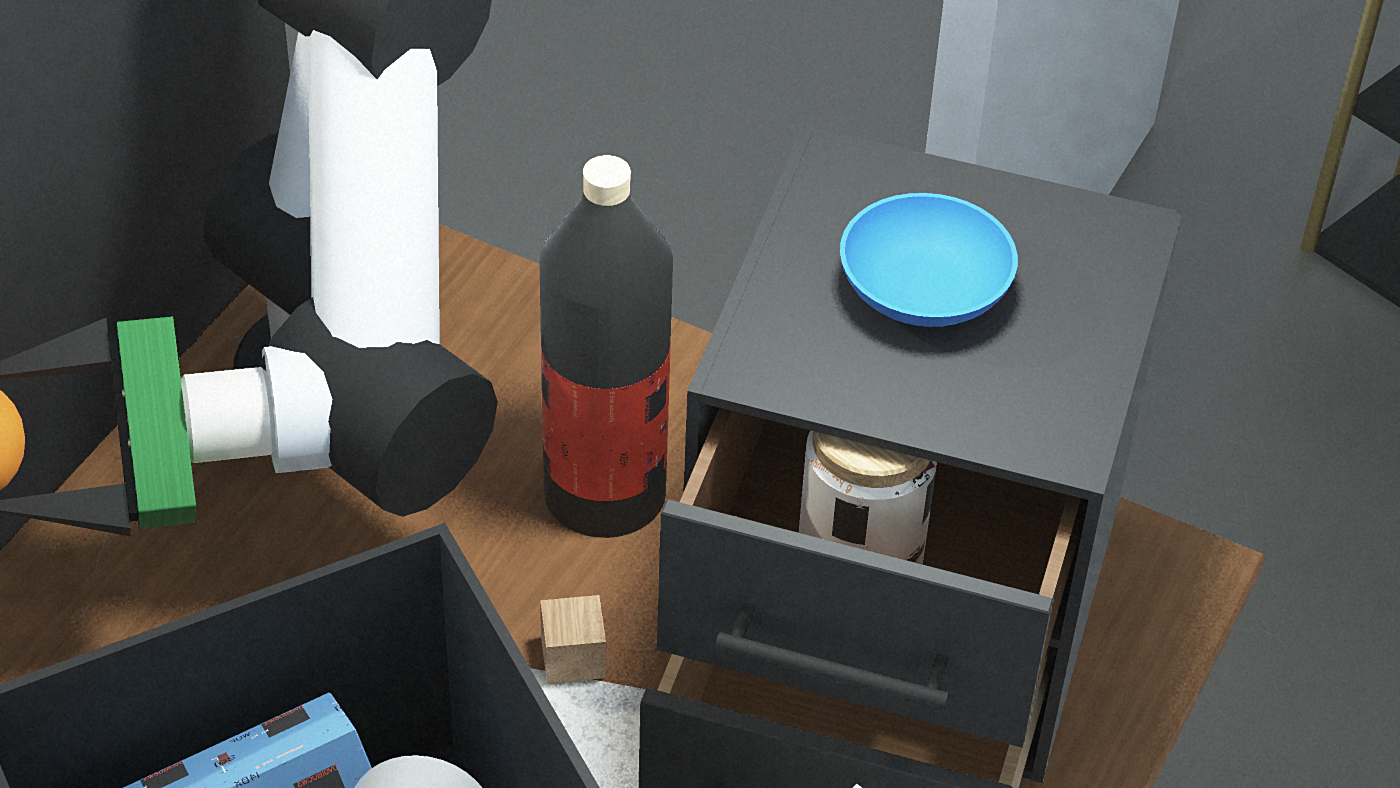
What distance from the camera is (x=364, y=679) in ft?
5.566

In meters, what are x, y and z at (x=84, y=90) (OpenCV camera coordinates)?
(-0.424, -0.209, 1.865)

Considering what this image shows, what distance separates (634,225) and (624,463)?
200mm

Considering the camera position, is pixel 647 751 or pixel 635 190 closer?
pixel 647 751

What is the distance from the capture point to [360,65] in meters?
1.749

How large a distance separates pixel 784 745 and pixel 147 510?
43.3 centimetres

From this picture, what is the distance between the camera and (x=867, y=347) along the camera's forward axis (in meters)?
1.649

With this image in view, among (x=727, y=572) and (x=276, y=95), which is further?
(x=276, y=95)

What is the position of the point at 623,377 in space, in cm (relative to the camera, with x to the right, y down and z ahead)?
(-5.1, -1.1, 180.1)

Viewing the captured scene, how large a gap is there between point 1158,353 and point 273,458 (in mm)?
1414

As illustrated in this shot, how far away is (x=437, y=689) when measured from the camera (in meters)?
1.741

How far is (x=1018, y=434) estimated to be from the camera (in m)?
1.604

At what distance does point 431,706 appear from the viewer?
68.92 inches

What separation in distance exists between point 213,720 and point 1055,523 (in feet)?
1.789

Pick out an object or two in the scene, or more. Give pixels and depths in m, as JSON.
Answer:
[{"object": "bowl", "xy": [928, 259], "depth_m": 1.698}, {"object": "cube", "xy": [573, 639], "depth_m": 1.807}]

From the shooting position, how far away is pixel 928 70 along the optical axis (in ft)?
10.749

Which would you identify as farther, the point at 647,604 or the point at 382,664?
the point at 647,604

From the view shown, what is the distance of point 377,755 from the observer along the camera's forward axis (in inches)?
69.26
